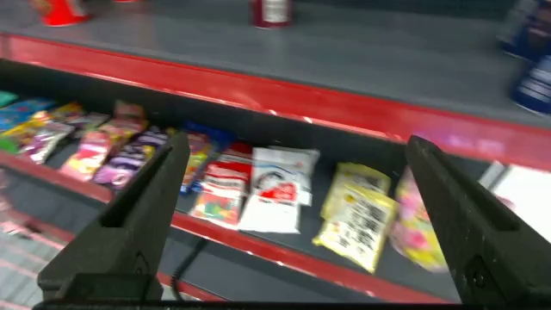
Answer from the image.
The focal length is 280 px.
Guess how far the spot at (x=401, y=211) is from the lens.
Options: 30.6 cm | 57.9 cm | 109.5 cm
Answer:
57.9 cm
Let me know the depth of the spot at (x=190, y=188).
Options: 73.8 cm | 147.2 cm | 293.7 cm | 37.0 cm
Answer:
73.8 cm
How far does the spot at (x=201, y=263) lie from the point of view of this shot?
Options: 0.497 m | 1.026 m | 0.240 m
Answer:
1.026 m
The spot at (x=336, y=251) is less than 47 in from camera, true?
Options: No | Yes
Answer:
Yes
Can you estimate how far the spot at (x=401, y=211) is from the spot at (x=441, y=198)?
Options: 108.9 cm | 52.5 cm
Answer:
52.5 cm
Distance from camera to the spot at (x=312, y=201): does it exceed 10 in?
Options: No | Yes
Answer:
Yes
